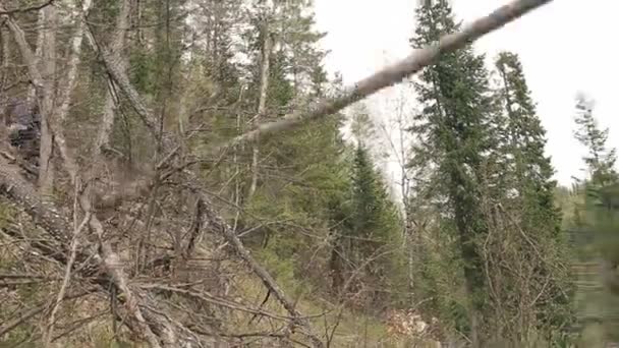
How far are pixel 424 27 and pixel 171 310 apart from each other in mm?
1788

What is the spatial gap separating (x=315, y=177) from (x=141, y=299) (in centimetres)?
676

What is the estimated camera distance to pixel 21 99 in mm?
4254

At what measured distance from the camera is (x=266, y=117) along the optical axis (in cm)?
365

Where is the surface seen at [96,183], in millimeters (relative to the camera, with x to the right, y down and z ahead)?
(-1038, 47, 3496)

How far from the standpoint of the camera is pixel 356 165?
74.5ft

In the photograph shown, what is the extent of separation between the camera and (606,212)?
74 centimetres

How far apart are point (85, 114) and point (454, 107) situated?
1942cm

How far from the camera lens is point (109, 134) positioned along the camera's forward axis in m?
3.80

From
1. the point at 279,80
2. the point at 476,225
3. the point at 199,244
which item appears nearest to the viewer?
the point at 199,244

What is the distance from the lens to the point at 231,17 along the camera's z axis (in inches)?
206

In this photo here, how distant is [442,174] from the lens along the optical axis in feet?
76.8

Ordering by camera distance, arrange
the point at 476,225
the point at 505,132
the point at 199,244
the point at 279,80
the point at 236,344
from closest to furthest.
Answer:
the point at 236,344 → the point at 199,244 → the point at 279,80 → the point at 476,225 → the point at 505,132

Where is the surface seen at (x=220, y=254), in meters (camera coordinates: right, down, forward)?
(-0.48, 0.43, 3.84)

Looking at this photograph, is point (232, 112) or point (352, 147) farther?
point (352, 147)

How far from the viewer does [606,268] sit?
729 millimetres

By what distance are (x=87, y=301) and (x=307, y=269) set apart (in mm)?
2538

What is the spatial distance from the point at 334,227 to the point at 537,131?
17047mm

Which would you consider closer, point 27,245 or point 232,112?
point 27,245

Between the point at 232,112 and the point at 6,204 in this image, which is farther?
the point at 232,112

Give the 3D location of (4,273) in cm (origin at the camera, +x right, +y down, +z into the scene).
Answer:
(-136, 44, 320)

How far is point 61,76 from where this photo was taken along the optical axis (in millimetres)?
3949

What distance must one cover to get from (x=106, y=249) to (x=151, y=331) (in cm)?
43
